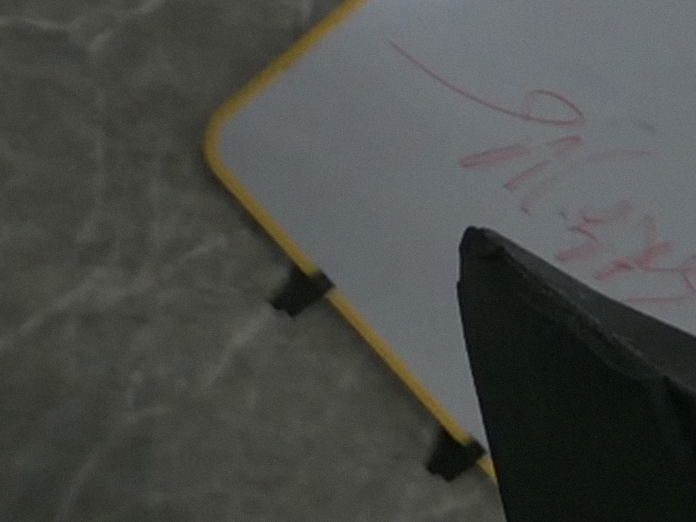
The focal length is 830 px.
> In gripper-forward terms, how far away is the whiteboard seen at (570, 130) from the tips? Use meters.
0.217 m
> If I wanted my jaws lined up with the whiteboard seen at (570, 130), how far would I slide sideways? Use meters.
0.179 m to the right
